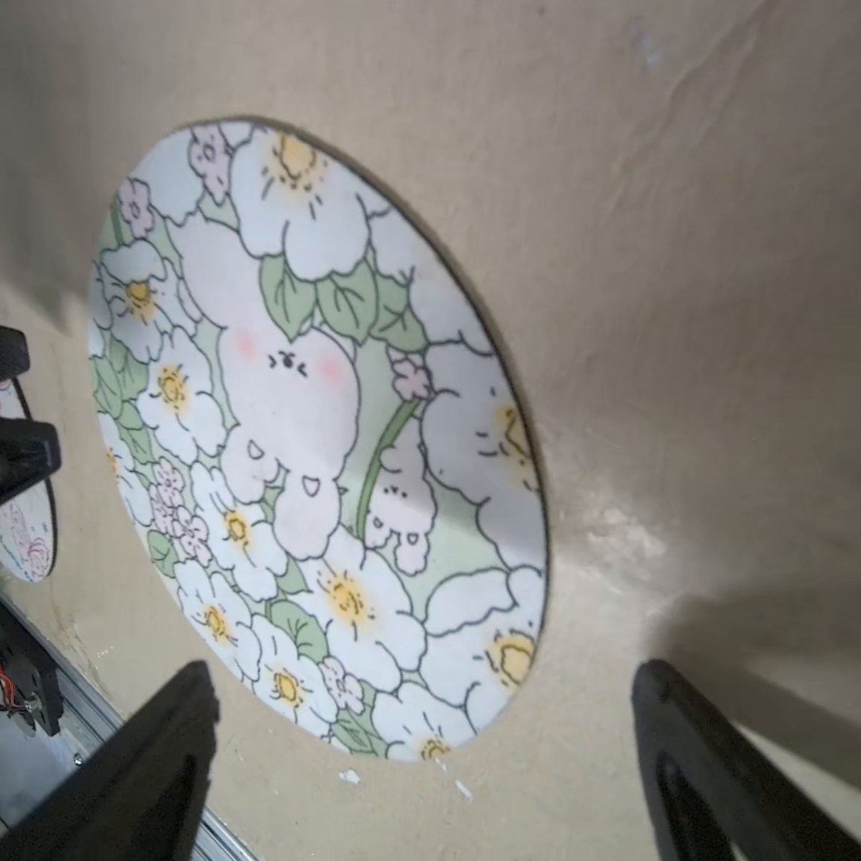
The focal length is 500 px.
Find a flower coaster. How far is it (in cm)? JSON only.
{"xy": [316, 433], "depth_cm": 13.6}
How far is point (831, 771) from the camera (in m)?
0.09
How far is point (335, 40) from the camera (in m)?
0.10
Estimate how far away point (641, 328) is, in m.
0.09
